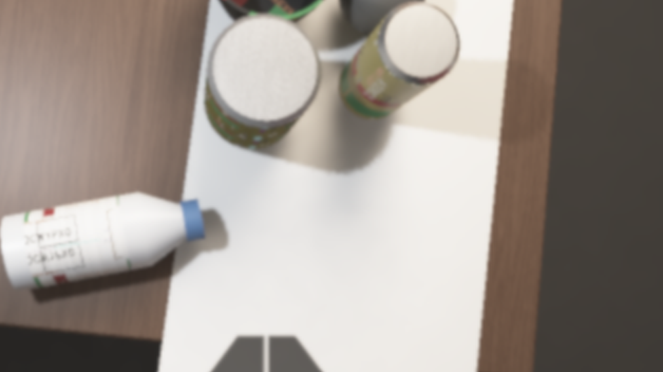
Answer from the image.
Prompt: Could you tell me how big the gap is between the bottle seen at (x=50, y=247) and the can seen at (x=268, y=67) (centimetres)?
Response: 5.0

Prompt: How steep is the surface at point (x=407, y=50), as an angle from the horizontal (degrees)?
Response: 0

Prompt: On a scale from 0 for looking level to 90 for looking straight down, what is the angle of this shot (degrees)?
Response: 78

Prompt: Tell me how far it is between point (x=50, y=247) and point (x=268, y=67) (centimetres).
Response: 19.1

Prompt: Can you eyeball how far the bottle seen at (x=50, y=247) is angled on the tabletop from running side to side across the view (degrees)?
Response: 11

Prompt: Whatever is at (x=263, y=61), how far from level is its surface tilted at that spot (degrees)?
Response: 0

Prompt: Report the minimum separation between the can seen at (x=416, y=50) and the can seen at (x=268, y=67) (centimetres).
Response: 3.2

